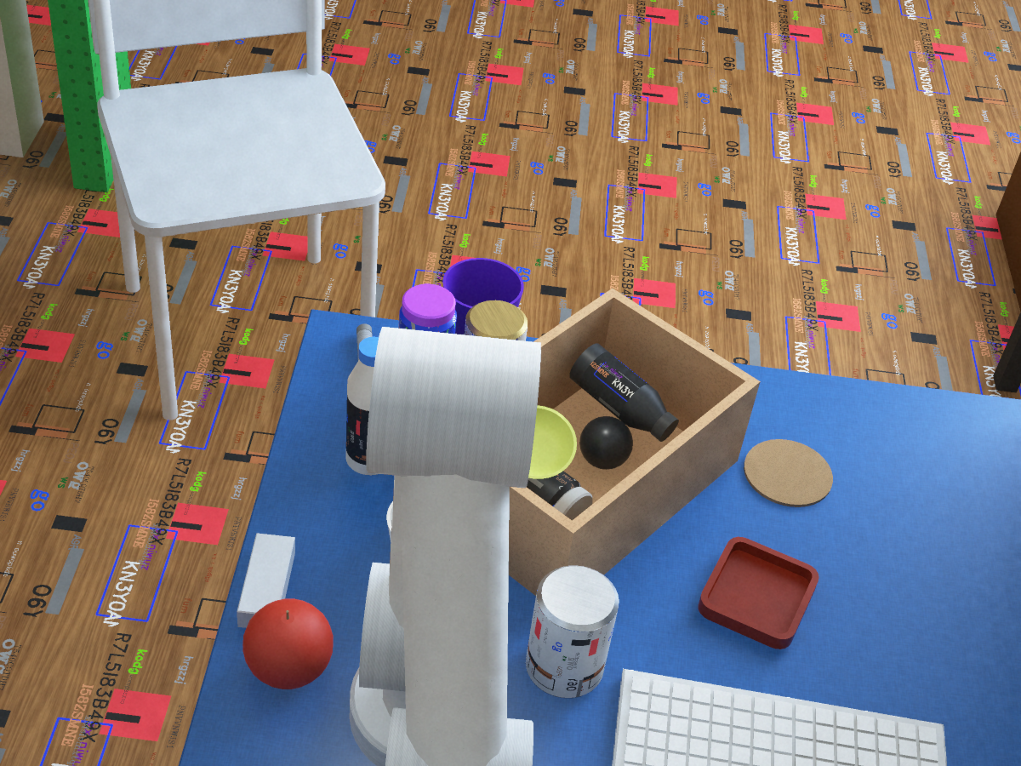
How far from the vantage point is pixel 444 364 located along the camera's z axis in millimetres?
1020

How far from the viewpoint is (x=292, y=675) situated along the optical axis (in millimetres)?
1301

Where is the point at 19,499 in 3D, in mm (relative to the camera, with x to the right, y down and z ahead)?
(-860, 203, 2577)

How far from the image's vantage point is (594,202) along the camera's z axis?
336.5 centimetres

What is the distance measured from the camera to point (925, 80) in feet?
12.766

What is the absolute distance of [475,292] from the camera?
5.535 feet

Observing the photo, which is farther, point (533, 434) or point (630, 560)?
point (630, 560)

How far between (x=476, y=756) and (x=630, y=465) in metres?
0.508

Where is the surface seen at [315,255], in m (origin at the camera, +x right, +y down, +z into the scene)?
(-0.412, -0.268, 3.103)

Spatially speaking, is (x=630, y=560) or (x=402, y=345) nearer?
(x=402, y=345)

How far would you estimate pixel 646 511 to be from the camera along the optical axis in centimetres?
146.9

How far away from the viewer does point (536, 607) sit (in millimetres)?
1314

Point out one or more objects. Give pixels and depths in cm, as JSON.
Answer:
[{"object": "tray", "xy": [758, 592], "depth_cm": 147.2}, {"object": "bottle", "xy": [622, 392], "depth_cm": 154.2}]

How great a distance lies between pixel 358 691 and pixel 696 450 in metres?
0.423

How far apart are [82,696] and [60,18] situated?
4.562ft

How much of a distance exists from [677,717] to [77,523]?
150.8 centimetres

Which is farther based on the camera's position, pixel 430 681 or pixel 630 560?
pixel 630 560

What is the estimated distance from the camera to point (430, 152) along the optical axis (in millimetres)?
3447
